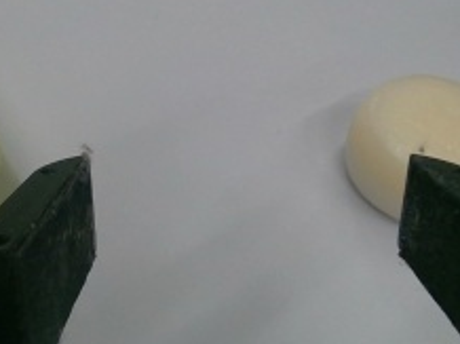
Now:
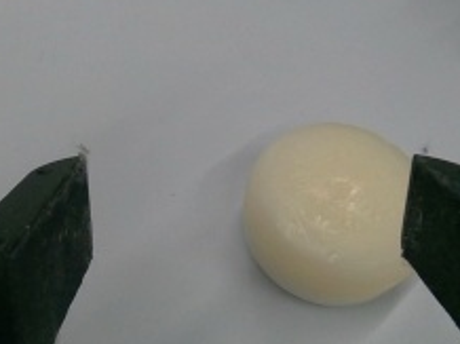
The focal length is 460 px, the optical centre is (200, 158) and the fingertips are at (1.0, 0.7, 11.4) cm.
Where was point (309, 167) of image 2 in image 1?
[411, 112]
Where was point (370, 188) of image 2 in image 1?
out of view
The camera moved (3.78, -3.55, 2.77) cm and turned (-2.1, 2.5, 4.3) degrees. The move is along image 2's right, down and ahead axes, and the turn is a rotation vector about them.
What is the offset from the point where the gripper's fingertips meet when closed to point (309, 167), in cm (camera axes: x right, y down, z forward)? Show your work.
Same point in image 1: (411, 112)
Lens distortion: small
With the camera's turn undone = (411, 112) rotated by (2.1, -2.5, -4.3) degrees = (384, 81)
Parallax in y = 81 − 167 = -86 px
Pixels from centre = 81 − 158 = -77 px
Depth = (focal length × move down − pixels from centre × move ahead) / parallax = (460 × (-3.55) − (-77) × 2.77) / (-86) = (-1633 − (-213.29)) / (-86) = -1419.71 / (-86) = 16.5 cm
Right of the camera = (x − centre x) × depth / focal length = (309 − 200) × 16.5 / 460 = 3.9 cm
Down from the camera = (y − centre y) × depth / focal length = (167 − 158) × 16.5 / 460 = 0.3 cm
Offset = (right, down, depth) − fingertips = (3.9, 0.3, 16.5) − (1.0, 0.7, 11.4) = (2.9, -0.4, 5.1) cm
Between the fingers? no
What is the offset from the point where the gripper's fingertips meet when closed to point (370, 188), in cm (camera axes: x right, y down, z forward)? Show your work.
Same point in image 1: out of view, so can't triangulate
Depth ≈ 15.9 cm
Right of the camera = (x − centre x) × depth / focal length = (370 − 200) × 15.9 / 460 = 5.9 cm
Down from the camera = (y − centre y) × depth / focal length = (188 − 158) × 15.9 / 460 = 1.0 cm
Offset = (right, down, depth) − fingertips = (5.9, 1.0, 15.9) − (1.0, 0.7, 11.4) = (4.9, 0.3, 4.5) cm
Between the fingers? no
